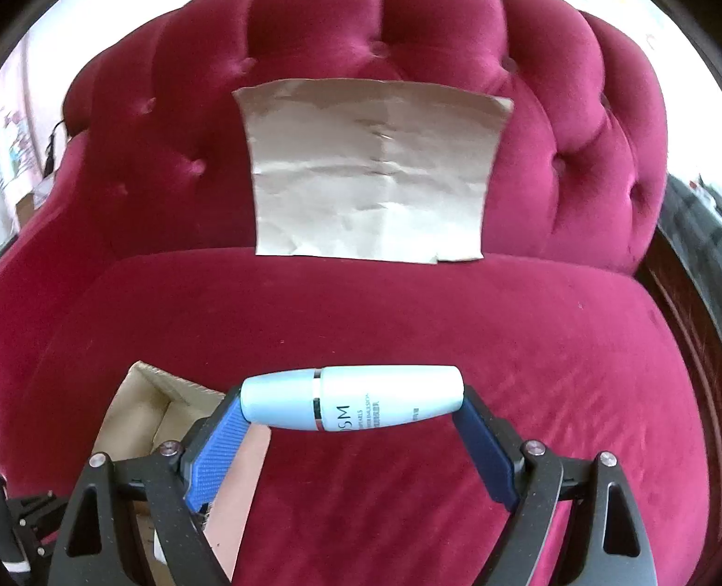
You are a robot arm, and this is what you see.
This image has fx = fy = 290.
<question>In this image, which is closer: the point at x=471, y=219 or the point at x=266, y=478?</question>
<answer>the point at x=266, y=478</answer>
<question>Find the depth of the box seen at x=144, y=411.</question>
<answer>186 mm</answer>
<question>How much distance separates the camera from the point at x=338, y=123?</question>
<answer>288 mm</answer>
